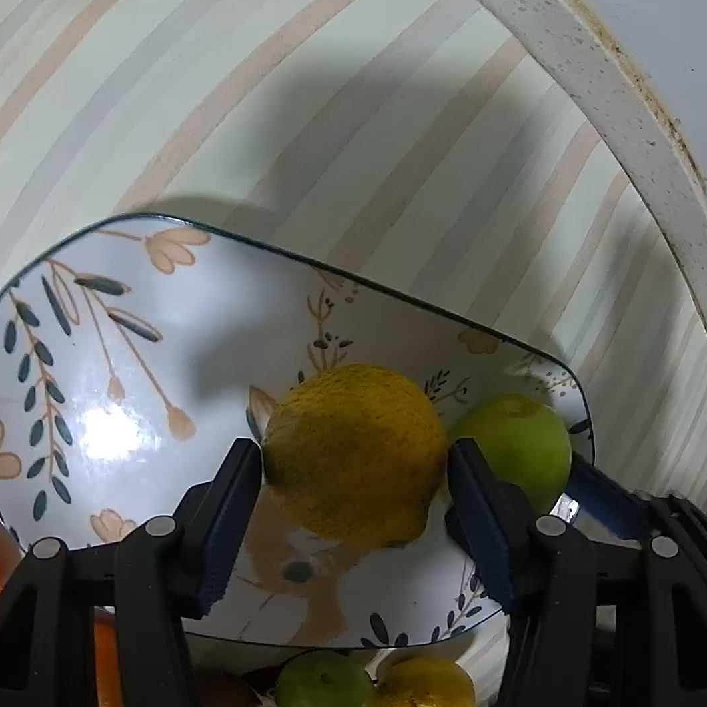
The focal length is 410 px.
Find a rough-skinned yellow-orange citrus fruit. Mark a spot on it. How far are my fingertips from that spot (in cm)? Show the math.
Where the fingertips would meet: pixel (351, 445), depth ≈ 13.1 cm
Rough-skinned yellow-orange citrus fruit: pixel (354, 444), depth ≈ 10.5 cm
Ahead = object depth - fingertip depth = 10.5 - 13.1 = -2.6 cm
Right of the fingertips ≈ 0.1 cm
Down from the fingertips ≈ -0.7 cm
Total distance = √(ahead² + right² + down²) = √((-2.6)² + 0.1² + (-0.7)²) = 2.7 cm
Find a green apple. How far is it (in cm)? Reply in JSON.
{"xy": [524, 440], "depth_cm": 13.3}
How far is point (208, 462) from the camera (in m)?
0.146
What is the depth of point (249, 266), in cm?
12.6
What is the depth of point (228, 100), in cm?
13.5
